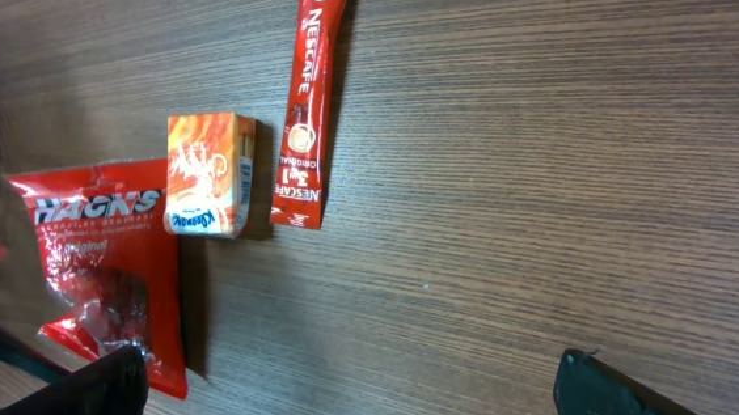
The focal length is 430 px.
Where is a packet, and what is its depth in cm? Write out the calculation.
Position in the image: (94, 204)
Opposite edges: (50, 293), (177, 277)
Apparent size = √((177 - 50)² + (293 - 277)²) = 128 px
Physical size ≈ 8.2 cm
Distance from the camera = focal length × physical size / apparent size = 430 × 8.2 / 128 = 27.5 cm
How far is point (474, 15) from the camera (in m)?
0.213
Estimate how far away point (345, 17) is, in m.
0.243
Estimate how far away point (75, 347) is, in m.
0.293
